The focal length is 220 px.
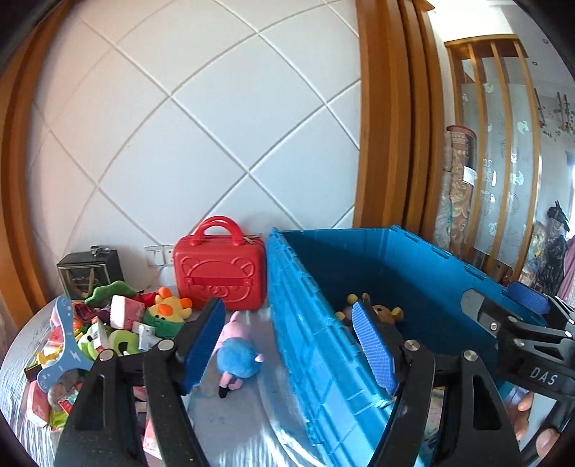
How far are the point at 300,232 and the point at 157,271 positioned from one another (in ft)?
1.926

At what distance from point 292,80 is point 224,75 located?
256 mm

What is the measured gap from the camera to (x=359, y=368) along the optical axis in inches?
6.54

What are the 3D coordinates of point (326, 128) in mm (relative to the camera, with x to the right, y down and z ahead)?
(155, -451, 777)

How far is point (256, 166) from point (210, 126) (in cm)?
22.2

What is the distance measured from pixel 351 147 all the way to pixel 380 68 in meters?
0.389

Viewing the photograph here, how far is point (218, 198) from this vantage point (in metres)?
0.750

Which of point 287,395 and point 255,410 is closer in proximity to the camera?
point 255,410

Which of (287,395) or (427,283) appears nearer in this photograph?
(287,395)

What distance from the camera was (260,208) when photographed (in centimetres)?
81.1

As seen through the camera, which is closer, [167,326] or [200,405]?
[200,405]

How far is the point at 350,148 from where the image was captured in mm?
836

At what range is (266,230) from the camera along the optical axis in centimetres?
84.9

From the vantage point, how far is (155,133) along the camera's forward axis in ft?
1.946

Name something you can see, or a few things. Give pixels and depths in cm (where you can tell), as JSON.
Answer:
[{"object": "black box", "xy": [90, 272]}, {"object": "table", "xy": [244, 430], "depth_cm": 31.2}, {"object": "red toy suitcase", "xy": [219, 272], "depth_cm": 62.3}, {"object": "yellow duck plush", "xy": [168, 312], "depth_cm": 52.3}]

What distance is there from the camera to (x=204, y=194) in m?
0.728

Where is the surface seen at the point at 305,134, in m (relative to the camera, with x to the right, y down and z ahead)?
(0.072, -0.410, 0.765)

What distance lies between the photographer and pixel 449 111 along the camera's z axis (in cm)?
95.1
